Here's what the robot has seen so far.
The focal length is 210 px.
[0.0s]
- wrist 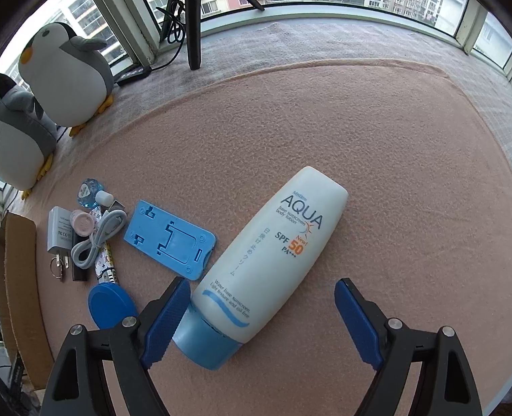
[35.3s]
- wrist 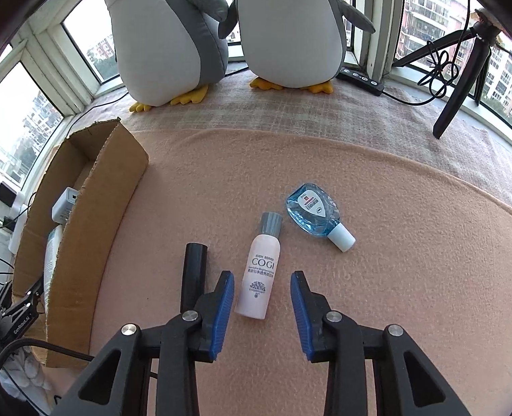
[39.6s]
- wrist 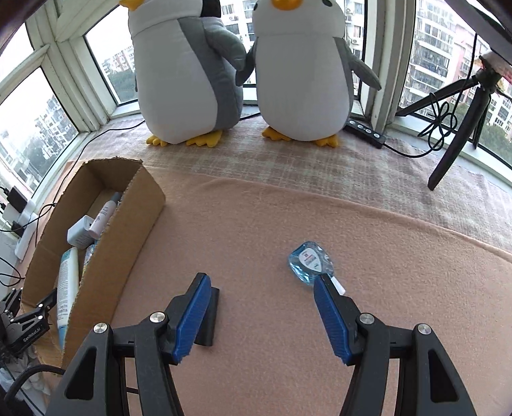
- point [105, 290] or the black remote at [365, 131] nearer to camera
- point [105, 290]
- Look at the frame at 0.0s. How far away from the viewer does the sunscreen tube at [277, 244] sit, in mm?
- 107 millimeters
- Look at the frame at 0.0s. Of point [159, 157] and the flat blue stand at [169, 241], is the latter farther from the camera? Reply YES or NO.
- NO
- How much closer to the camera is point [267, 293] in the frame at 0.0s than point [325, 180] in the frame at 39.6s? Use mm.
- 128 millimeters
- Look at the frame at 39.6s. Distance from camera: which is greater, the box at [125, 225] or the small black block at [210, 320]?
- the box
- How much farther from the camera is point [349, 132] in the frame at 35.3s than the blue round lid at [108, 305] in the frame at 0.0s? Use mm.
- 69 millimeters
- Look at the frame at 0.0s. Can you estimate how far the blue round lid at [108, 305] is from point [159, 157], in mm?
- 135 millimeters
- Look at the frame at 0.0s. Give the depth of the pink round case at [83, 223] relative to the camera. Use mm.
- 128 millimeters
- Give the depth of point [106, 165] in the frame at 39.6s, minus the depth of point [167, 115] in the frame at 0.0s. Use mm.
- 35 millimeters
